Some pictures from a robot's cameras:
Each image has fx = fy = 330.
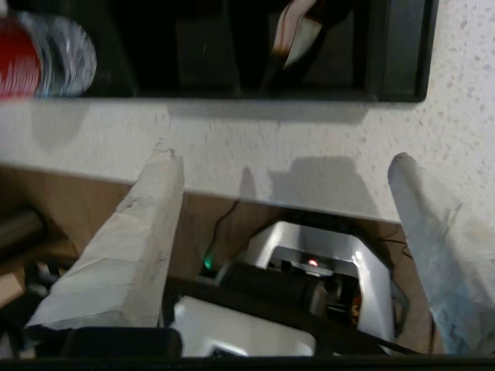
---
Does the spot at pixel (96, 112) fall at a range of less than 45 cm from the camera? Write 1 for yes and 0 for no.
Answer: 1
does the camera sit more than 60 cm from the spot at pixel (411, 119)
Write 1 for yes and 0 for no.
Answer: 0
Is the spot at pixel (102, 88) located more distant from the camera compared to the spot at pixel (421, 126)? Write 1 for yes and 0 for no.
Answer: 1
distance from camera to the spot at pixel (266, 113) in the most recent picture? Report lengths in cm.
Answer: 28.0
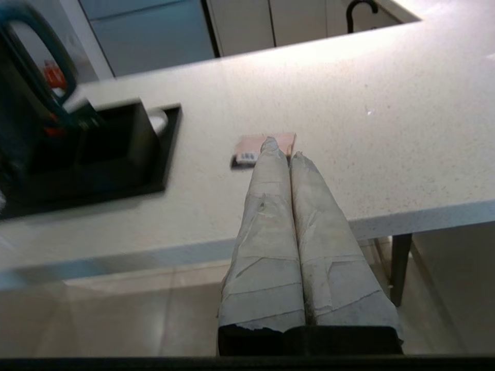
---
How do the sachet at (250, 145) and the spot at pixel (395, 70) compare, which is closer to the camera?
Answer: sachet at (250, 145)
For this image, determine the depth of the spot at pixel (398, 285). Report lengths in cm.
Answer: 104.8
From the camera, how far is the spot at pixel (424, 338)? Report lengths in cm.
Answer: 104.9
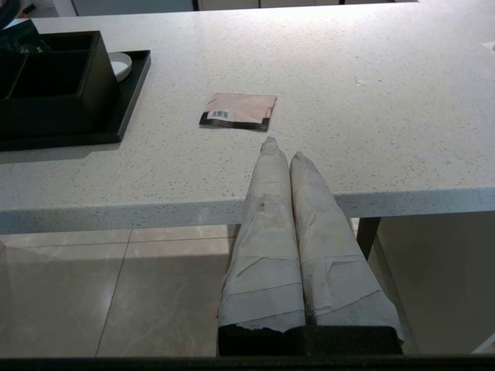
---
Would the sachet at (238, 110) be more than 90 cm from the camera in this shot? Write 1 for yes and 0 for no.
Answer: 0
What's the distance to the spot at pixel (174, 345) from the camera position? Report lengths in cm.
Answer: 109.2
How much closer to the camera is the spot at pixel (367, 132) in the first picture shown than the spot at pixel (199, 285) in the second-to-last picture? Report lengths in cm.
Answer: 113.9
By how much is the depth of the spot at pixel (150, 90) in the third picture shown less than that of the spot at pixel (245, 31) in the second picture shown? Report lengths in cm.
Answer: 145.2
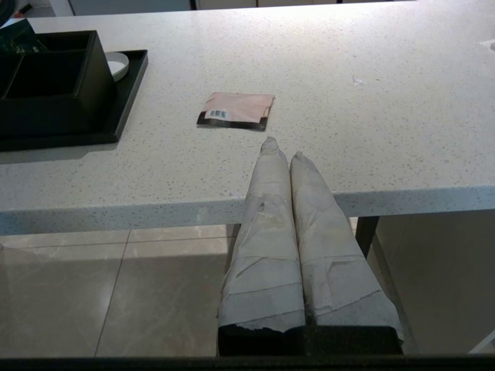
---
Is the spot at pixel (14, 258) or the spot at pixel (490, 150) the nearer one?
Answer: spot at pixel (490, 150)
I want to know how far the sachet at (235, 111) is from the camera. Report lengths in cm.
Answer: 44.3
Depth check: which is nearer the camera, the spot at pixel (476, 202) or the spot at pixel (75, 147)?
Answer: spot at pixel (476, 202)
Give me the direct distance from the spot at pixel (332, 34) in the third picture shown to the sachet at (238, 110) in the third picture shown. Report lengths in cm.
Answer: 31.2
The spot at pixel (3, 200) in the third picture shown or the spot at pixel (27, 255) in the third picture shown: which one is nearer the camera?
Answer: spot at pixel (3, 200) in the third picture shown
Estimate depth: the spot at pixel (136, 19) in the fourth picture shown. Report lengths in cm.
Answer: 71.6
